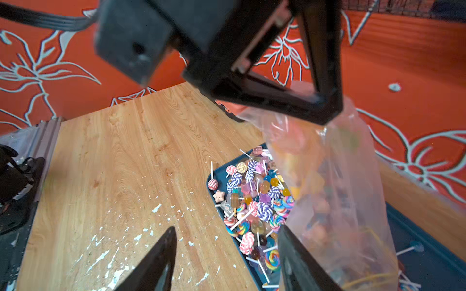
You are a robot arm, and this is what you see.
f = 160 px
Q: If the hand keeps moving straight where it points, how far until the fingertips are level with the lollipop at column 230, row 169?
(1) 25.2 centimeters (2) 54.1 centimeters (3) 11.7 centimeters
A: (1)
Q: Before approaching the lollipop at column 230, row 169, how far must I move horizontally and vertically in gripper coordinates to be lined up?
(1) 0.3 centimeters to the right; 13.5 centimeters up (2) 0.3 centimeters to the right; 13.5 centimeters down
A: (2)
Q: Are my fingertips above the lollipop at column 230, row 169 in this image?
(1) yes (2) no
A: (2)
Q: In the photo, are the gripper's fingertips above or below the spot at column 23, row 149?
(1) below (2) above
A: (1)
